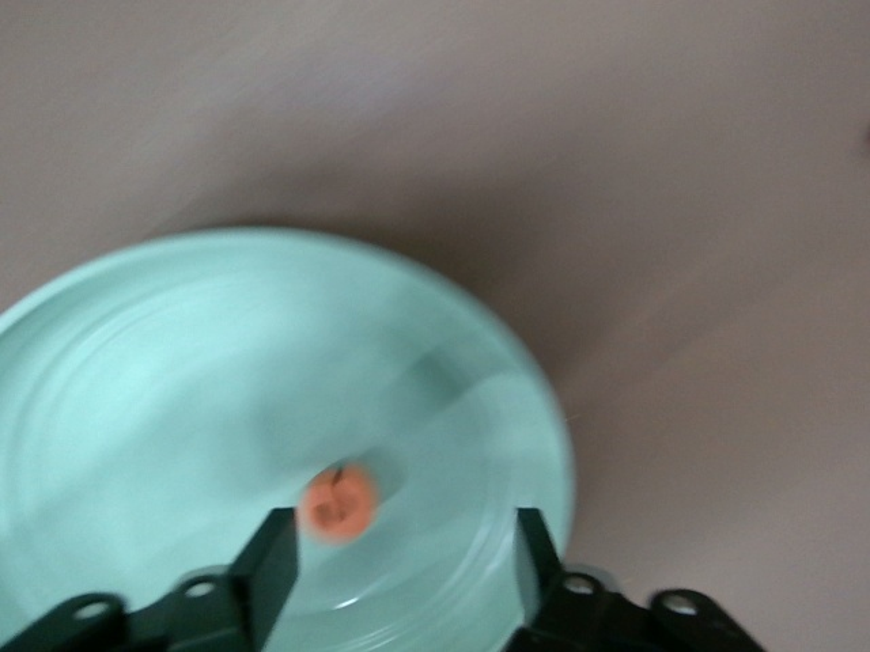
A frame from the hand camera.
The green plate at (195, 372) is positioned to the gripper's left.
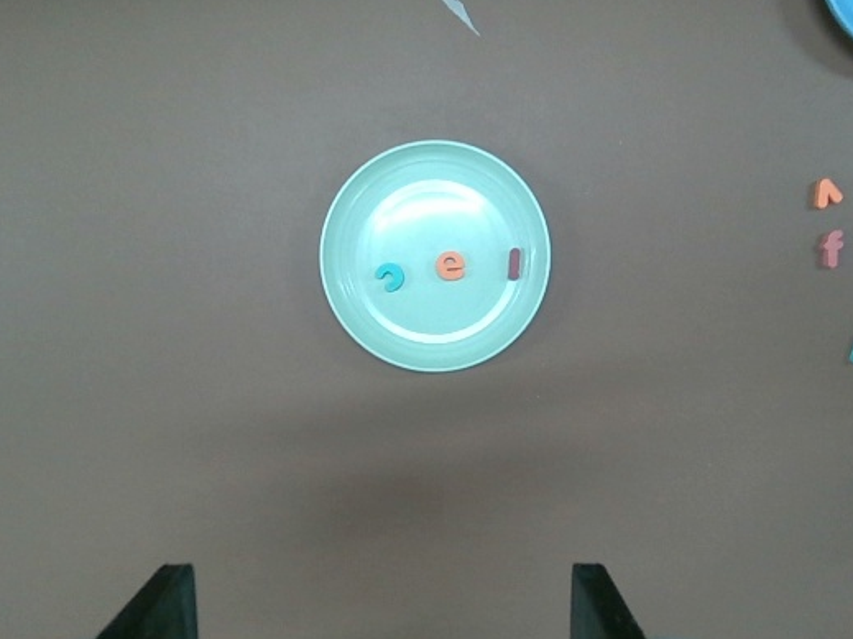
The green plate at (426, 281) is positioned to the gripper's right.
